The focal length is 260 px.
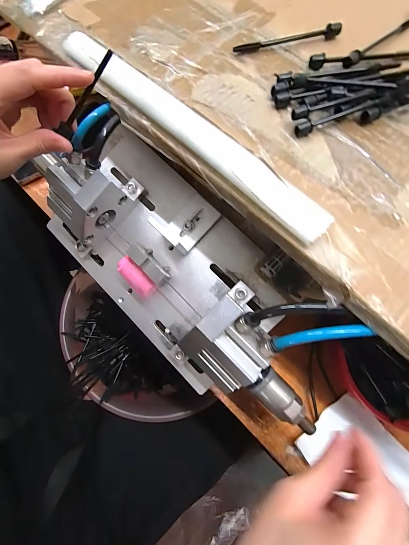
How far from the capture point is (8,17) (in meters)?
0.278

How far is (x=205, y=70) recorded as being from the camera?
24.9cm

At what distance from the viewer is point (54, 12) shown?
0.882 ft

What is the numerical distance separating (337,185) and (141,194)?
7.61 inches

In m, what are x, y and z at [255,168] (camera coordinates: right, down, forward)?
(0.036, -0.078, 0.206)

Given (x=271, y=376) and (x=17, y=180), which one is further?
(x=17, y=180)

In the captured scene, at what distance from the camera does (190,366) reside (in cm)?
28.1

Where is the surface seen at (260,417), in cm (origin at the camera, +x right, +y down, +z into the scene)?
(5.9, 16.0, 29.1)

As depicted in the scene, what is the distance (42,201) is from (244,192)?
0.953 feet

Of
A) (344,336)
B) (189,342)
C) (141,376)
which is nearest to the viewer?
(344,336)

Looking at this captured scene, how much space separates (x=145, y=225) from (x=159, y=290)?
3.09 inches

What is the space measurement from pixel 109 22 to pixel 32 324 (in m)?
0.473

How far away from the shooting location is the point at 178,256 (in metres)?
0.295

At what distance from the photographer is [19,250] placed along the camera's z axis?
424mm

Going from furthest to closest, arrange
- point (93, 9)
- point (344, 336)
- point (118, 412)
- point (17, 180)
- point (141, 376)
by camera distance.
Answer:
1. point (141, 376)
2. point (118, 412)
3. point (17, 180)
4. point (93, 9)
5. point (344, 336)

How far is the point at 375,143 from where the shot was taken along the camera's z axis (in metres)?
0.229

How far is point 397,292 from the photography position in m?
0.193

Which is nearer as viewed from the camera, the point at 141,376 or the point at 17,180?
the point at 17,180

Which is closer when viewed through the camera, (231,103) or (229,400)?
(231,103)

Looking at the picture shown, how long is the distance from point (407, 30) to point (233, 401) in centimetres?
40.3

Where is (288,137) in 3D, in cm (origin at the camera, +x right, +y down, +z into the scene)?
(6.7, -11.1, 22.9)

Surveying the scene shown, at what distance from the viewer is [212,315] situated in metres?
0.219

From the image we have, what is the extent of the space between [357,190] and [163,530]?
49.9 centimetres
